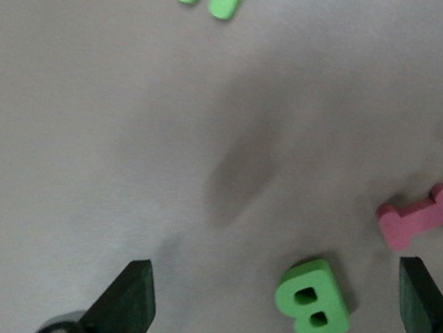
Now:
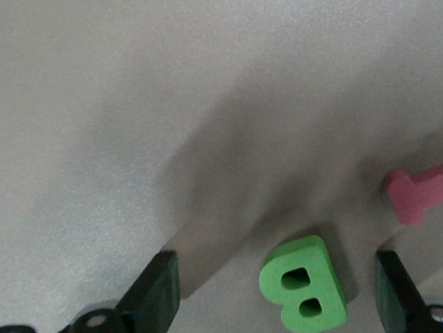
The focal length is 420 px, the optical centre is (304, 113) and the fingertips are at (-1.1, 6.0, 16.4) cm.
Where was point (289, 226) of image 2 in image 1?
[299, 251]
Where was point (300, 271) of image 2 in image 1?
[309, 290]
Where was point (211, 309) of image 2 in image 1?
[236, 321]
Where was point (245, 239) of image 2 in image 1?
[264, 262]
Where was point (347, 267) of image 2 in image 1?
[348, 286]
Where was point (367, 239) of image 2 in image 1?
[364, 262]
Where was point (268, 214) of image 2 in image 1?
[282, 241]
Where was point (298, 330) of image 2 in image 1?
out of view
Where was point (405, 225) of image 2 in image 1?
[395, 250]
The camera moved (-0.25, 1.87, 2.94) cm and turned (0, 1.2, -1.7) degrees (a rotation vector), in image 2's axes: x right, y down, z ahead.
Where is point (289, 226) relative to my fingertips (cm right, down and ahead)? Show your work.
Same point in image 1: (299, 251)
Lens distortion: small
Corrected for the turn = (299, 251) rotated by (0, -1.2, 1.7) degrees = (286, 251)
Parallax in y = 251 - 226 = 25 px
Pixels from centre = 251 - 113 = 138 px
Depth = (focal length · move down - pixels from centre · move ahead) / parallax = (420 · 1.87 - 138 · 2.94) / 25 = (785.4 - 405.72) / 25 = 379.68 / 25 = 15.2 cm
Right of the camera = (x - centre x) · depth / focal length = (289 - 304) · 15.2 / 420 = -0.5 cm
Down from the camera = (y - centre y) · depth / focal length = (226 - 113) · 15.2 / 420 = 4.1 cm
From the fingertips = (right, down, depth) - fingertips = (-0.5, 4.1, 15.2) - (-1.1, 6.0, 16.4) = (0.6, -1.9, -1.2) cm
Would the fingertips close on that exact spot? no
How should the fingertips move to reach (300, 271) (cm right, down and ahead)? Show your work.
Same point in image 1: (309, 290)
Lens distortion: small
Corrected for the turn = (309, 290) rotated by (0, -1.2, 1.7) degrees = (295, 290)
Parallax in y = 290 - 271 = 19 px
Pixels from centre = 290 - 113 = 177 px
Depth = (focal length · move down - pixels from centre · move ahead) / parallax = (420 · 1.87 - 177 · 2.94) / 19 = (785.4 - 520.38) / 19 = 265.02 / 19 = 13.9 cm
Right of the camera = (x - centre x) · depth / focal length = (300 - 304) · 13.9 / 420 = -0.1 cm
Down from the camera = (y - centre y) · depth / focal length = (271 - 113) · 13.9 / 420 = 5.2 cm
From the fingertips = (right, down, depth) - fingertips = (-0.1, 5.2, 13.9) - (-1.1, 6.0, 16.4) = (1.0, -0.8, -2.5) cm
Would the fingertips close on that exact spot? yes
